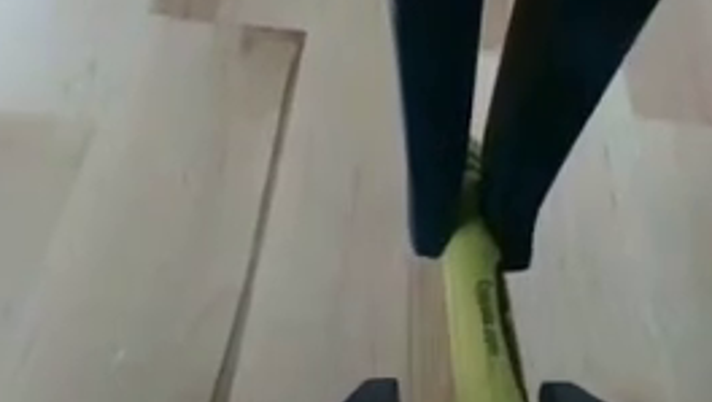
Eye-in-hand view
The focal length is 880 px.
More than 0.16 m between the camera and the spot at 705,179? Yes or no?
Yes.
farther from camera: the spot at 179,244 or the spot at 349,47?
The spot at 349,47.
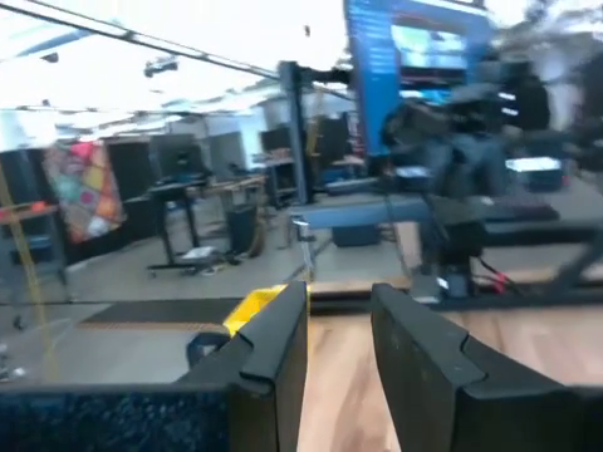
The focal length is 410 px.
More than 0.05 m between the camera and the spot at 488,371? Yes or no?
Yes.
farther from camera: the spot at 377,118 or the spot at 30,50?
The spot at 30,50.
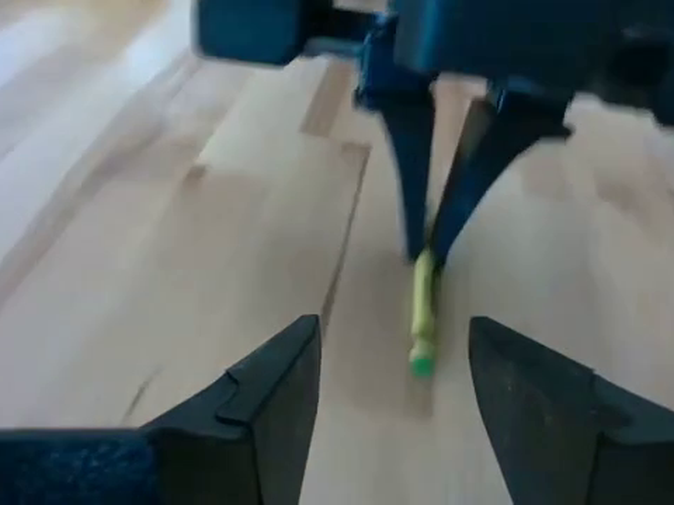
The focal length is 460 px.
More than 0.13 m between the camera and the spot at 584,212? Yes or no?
Yes.
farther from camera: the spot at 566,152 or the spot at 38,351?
The spot at 566,152.
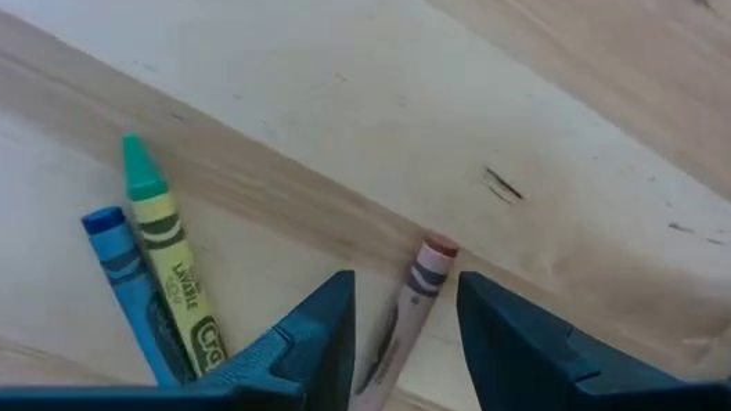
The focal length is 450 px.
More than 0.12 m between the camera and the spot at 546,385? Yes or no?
No.
